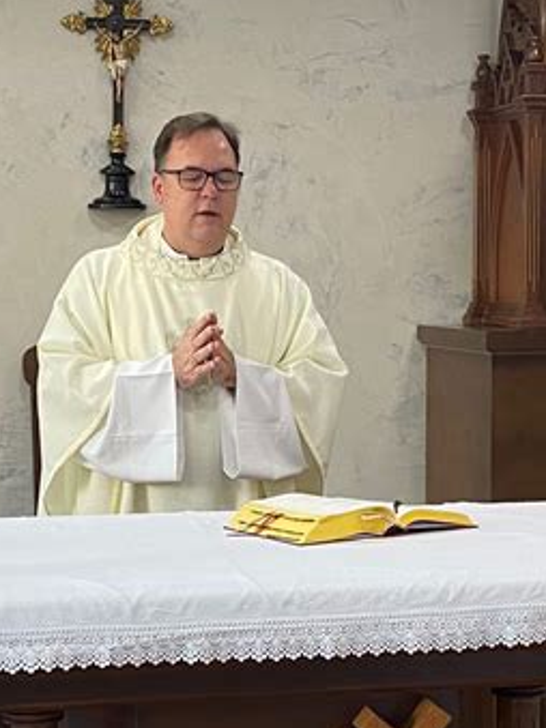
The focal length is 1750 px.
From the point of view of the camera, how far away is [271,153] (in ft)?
17.3

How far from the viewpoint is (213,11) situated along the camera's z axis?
17.1 ft

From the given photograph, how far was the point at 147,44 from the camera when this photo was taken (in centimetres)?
517

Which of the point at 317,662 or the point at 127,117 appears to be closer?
the point at 317,662

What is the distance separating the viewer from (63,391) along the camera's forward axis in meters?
3.94

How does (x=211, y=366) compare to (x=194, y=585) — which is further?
(x=211, y=366)

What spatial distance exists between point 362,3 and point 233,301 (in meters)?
1.56

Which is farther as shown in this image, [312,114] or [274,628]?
[312,114]

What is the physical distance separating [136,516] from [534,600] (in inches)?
37.0

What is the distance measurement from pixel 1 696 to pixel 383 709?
0.60 m

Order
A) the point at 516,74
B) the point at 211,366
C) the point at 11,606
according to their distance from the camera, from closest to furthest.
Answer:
the point at 11,606 → the point at 211,366 → the point at 516,74

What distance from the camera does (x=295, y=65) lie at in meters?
5.27

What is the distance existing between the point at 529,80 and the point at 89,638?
2916 millimetres

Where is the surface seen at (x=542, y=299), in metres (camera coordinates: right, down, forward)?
(0.76, -0.18, 4.96)

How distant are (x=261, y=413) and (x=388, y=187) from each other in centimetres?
166

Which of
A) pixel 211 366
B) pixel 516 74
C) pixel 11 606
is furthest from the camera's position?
pixel 516 74

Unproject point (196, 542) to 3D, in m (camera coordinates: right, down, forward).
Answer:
(-0.13, 0.30, 2.91)

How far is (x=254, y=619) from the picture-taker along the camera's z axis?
2470 mm

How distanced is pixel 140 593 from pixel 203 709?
0.23 m

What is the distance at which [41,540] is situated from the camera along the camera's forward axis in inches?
117

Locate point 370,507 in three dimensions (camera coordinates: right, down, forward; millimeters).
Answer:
(167, 246, 2982)

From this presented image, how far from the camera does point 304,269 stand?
532 centimetres

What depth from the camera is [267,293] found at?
414cm
